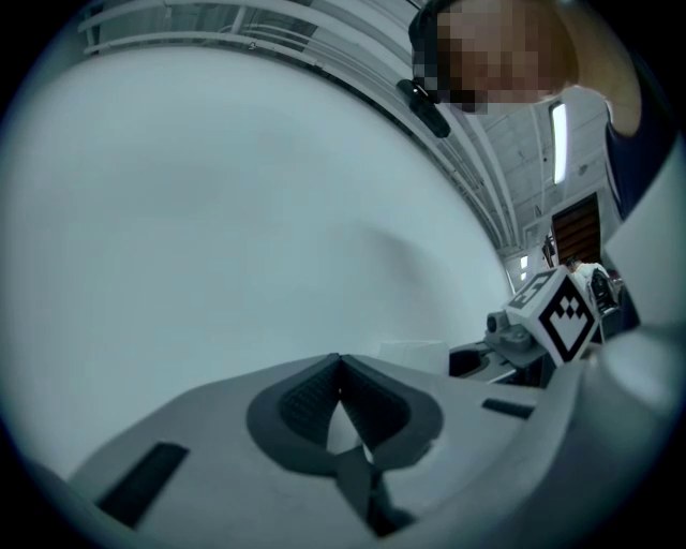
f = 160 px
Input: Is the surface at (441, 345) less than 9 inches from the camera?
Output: Yes.
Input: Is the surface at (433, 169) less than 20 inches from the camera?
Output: No.
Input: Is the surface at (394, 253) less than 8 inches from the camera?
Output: No.
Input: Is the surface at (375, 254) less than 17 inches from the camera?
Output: Yes.
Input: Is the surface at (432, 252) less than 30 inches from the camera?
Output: Yes.
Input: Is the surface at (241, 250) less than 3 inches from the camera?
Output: No.
